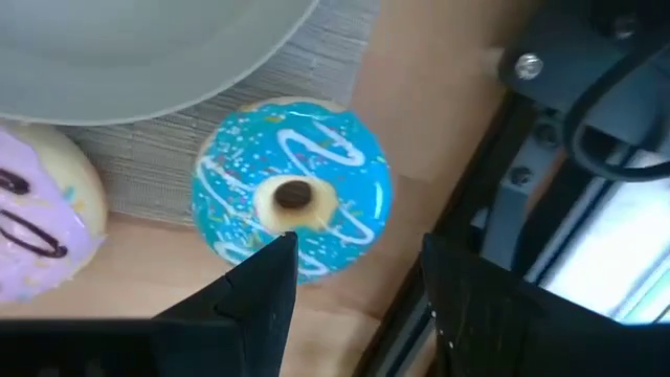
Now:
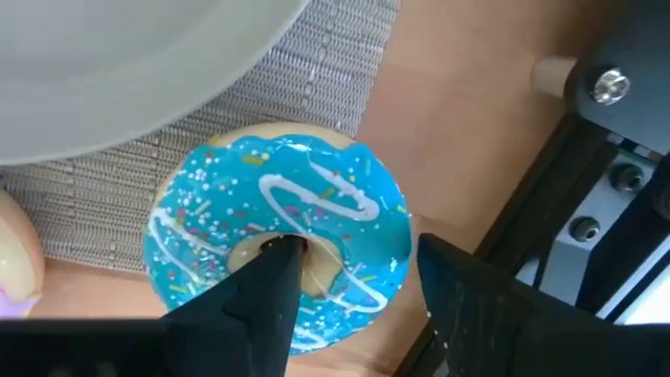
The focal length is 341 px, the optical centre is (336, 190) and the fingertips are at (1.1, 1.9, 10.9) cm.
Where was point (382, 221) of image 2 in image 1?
[366, 167]
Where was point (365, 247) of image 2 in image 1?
[354, 187]
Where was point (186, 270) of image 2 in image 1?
[224, 204]
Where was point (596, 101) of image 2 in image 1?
[518, 77]
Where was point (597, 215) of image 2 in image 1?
[529, 164]
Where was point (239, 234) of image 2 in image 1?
[263, 174]
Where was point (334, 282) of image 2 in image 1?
[331, 216]
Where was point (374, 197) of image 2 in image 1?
[360, 148]
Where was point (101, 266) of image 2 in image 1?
[151, 218]
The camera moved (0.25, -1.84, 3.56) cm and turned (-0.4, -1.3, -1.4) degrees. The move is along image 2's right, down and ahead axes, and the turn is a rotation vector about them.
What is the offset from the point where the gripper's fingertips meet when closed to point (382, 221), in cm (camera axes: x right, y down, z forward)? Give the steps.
In image 1: (366, 167)
Lens distortion: small
Without the rotation = (366, 167) rotated by (0.4, 1.3, 1.4) degrees = (374, 165)
Disparity in y = 165 - 221 = -56 px
Pixels from centre = 165 - 190 = -25 px
Depth = (focal length * move down - pixels from centre * move ahead) / disparity = (341 * (-1.84) - (-25) * 3.56) / (-56) = (-627.44 - (-89)) / (-56) = -538.44 / (-56) = 9.6 cm
Right of the camera = (x - centre x) * depth / focal length = (382 - 336) * 9.6 / 341 = 1.3 cm
Down from the camera = (y - centre y) * depth / focal length = (221 - 190) * 9.6 / 341 = 0.9 cm
Offset = (right, down, depth) - fingertips = (1.3, 0.9, 9.6) - (1.1, 1.9, 10.9) = (0.2, -1.0, -1.3) cm
Is that point where the fingertips would close? maybe
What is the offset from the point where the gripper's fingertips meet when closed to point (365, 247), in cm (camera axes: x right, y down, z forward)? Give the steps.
In image 1: (354, 187)
Lens distortion: small
Without the rotation = (354, 187) rotated by (0.4, 1.3, 1.4) degrees = (362, 185)
Disparity in y = 185 - 247 = -62 px
Pixels from centre = 185 - 190 = -5 px
Depth = (focal length * move down - pixels from centre * move ahead) / disparity = (341 * (-1.84) - (-5) * 3.56) / (-62) = (-627.44 - (-17.8)) / (-62) = -609.64 / (-62) = 9.8 cm
Right of the camera = (x - centre x) * depth / focal length = (365 - 336) * 9.8 / 341 = 0.8 cm
Down from the camera = (y - centre y) * depth / focal length = (247 - 190) * 9.8 / 341 = 1.6 cm
Offset = (right, down, depth) - fingertips = (0.8, 1.6, 9.8) - (1.1, 1.9, 10.9) = (-0.3, -0.3, -1.1) cm
Is that point where the fingertips would close? yes
